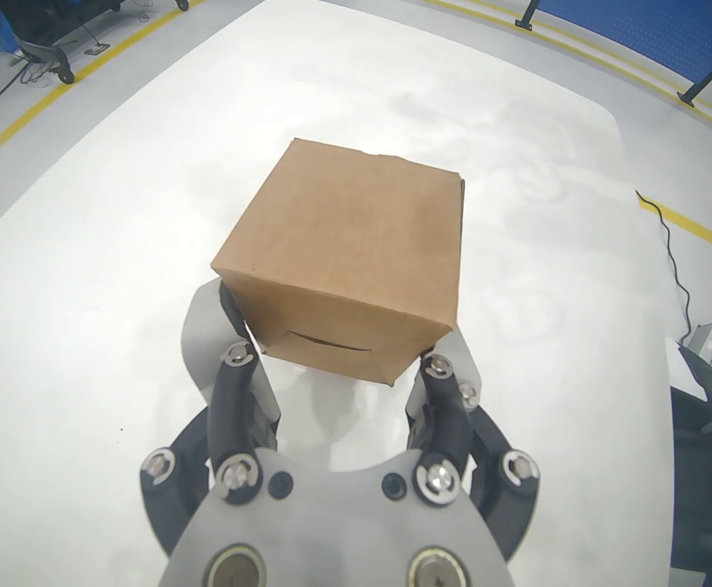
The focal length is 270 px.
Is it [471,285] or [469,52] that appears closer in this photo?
[471,285]

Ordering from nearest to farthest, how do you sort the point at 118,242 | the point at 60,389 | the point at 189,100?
the point at 60,389
the point at 118,242
the point at 189,100

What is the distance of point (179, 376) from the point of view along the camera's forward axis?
16.9 cm

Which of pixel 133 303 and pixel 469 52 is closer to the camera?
pixel 133 303

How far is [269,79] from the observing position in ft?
0.997

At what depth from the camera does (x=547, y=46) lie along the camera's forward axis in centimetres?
176.1

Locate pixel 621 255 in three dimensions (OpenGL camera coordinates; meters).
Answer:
(0.296, 0.045, -0.261)

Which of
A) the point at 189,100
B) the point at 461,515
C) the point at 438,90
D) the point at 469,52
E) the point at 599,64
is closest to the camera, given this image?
the point at 461,515

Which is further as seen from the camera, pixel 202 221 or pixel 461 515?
pixel 202 221

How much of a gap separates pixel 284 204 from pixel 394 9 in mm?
2672

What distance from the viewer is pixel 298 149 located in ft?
0.401

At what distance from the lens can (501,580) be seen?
0.152 ft

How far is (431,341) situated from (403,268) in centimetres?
2.7

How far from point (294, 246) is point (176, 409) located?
140mm

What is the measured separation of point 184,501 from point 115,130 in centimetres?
34.1

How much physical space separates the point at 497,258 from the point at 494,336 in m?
0.077

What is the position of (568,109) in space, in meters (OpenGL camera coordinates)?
(0.335, 0.277, -0.360)

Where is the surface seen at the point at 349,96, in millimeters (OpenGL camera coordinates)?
(10, 238, -306)

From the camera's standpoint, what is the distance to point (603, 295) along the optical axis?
23.8cm

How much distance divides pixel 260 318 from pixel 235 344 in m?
0.020

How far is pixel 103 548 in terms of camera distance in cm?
12.5

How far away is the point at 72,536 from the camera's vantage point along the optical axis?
0.409 ft

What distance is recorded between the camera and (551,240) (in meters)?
0.256
